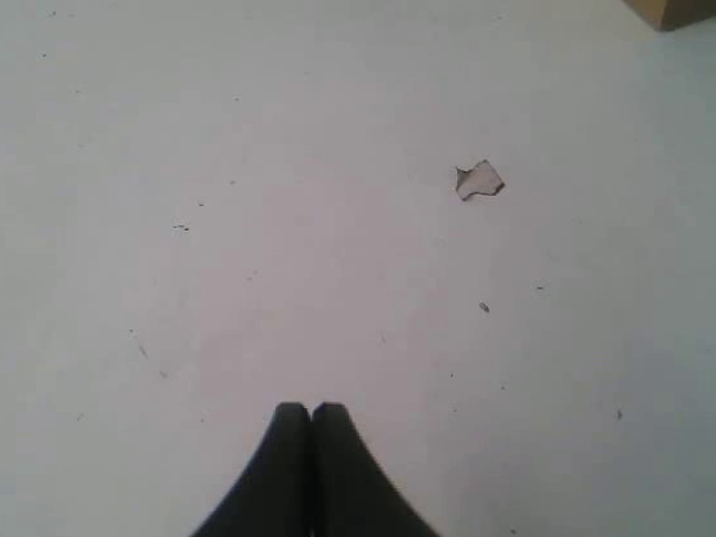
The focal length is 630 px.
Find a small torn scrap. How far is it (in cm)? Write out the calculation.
Pixel: (479, 182)
Endpoints: (456, 183), (498, 175)
Size in the image = √((498 − 456)² + (183 − 175)²) = 43 px
Physical size ≈ 1.8 cm
Depth = focal length × physical size ÷ size in the image = 630 × 1.8 ÷ 43 = 26.4 cm
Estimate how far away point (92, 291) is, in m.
0.282
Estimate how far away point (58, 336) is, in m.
0.270
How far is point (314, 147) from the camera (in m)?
0.312
